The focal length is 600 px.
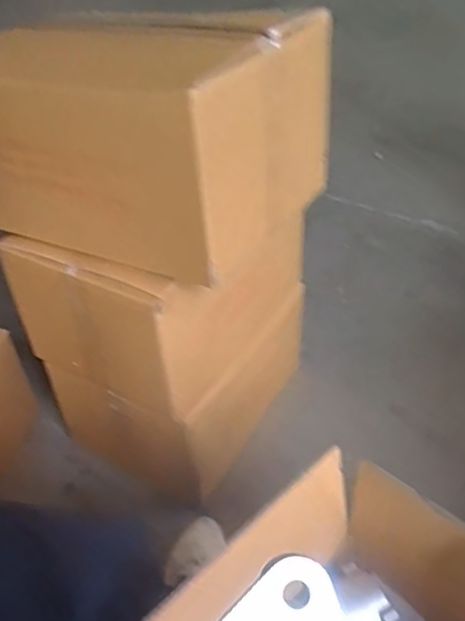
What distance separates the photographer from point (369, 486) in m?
0.586

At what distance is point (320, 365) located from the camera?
3.659 ft

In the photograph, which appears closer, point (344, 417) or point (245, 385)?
point (245, 385)

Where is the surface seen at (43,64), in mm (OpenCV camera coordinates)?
(-189, -243, 610)

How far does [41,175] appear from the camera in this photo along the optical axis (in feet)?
2.309

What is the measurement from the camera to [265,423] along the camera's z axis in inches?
39.39

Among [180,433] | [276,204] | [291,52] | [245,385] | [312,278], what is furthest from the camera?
[312,278]

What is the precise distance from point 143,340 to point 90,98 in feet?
0.897

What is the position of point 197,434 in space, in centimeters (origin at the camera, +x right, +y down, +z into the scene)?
(-5.0, 17.7, 84.3)

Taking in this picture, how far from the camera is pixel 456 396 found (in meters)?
1.096

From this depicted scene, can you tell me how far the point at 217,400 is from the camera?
867mm

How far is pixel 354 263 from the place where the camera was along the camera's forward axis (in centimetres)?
137.6

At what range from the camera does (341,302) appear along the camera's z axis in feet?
4.187

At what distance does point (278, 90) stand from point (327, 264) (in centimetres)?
75.3

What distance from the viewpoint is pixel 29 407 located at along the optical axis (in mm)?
1007

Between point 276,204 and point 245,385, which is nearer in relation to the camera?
point 276,204

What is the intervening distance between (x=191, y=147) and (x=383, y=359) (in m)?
0.734

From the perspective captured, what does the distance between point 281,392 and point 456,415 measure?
1.013 feet

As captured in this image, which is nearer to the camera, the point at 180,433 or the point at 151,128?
the point at 151,128

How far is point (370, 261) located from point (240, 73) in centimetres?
87.7

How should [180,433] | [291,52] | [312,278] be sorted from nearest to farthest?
[291,52], [180,433], [312,278]

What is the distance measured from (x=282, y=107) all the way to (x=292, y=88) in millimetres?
22

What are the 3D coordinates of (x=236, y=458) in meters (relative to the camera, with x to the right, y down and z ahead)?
(0.006, 0.240, 0.955)
